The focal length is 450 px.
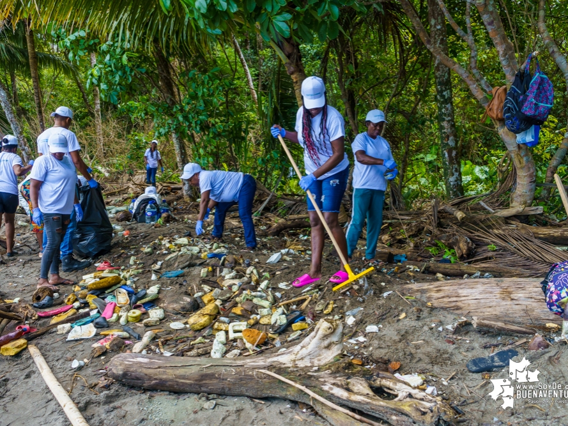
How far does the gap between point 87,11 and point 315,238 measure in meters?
4.08

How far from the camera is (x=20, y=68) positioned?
1146 centimetres

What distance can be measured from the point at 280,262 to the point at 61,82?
601 inches

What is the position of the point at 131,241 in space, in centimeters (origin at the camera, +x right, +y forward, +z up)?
(-214, 618, -40)

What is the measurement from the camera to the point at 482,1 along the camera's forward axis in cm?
440

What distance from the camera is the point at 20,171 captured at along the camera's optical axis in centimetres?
585

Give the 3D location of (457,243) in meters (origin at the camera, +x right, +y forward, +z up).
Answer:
(2.00, 5.19, -0.35)

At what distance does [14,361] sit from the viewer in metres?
3.50

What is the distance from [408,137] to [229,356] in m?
5.15

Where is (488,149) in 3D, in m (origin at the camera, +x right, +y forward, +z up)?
(4.56, 10.02, 1.43)

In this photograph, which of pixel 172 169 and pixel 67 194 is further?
pixel 172 169

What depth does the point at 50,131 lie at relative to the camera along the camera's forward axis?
5.29 meters

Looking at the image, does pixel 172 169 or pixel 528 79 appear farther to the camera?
pixel 172 169

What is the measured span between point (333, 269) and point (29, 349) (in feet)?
9.34

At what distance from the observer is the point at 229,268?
196 inches

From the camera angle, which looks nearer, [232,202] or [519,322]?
[519,322]

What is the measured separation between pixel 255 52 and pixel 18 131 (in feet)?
19.2

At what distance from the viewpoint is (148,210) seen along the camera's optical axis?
710cm

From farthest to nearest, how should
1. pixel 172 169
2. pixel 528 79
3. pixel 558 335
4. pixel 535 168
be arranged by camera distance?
pixel 172 169 → pixel 535 168 → pixel 528 79 → pixel 558 335

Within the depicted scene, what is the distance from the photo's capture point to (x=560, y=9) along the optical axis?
6.07m

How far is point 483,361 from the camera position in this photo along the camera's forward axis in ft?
9.44

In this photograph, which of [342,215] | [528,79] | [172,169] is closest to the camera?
[528,79]

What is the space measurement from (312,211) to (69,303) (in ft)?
8.58
